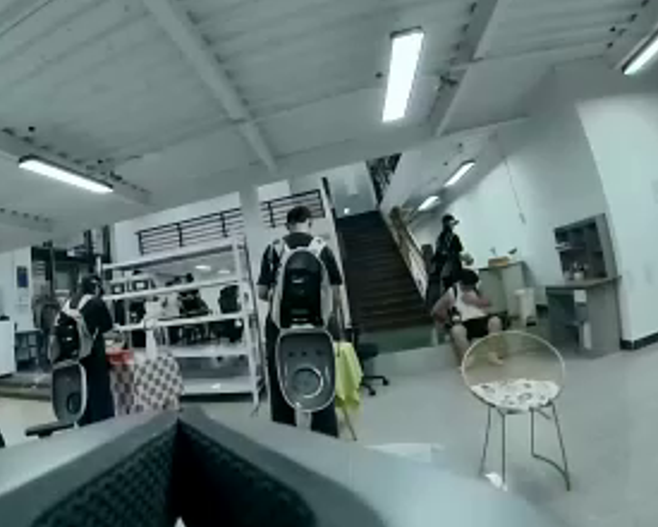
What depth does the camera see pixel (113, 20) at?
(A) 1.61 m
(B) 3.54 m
(A) 1.61 m
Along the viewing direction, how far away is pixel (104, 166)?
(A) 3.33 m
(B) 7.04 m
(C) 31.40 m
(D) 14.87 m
(A) 3.33 m
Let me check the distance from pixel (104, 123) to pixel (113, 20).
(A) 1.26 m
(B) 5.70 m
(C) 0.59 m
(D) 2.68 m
(A) 1.26 m
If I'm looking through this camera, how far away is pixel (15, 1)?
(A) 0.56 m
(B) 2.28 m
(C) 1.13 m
(C) 1.13 m
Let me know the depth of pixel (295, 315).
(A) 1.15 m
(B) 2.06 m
(B) 2.06 m
